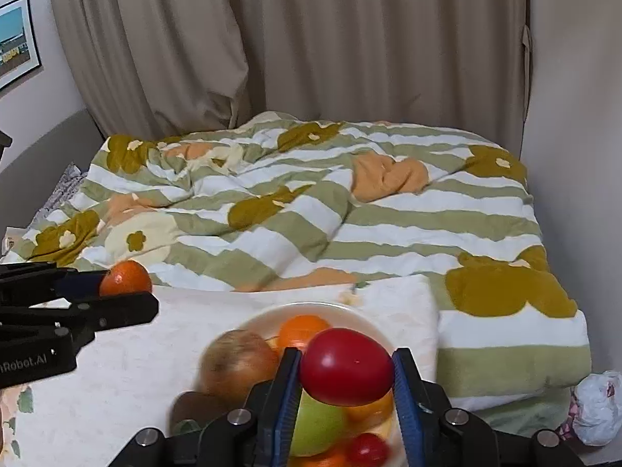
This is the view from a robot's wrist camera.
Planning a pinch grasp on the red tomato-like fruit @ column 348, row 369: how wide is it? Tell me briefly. Something like 34 millimeters.
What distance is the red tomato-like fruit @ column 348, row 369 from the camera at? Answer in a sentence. I'd estimate 105 millimeters.
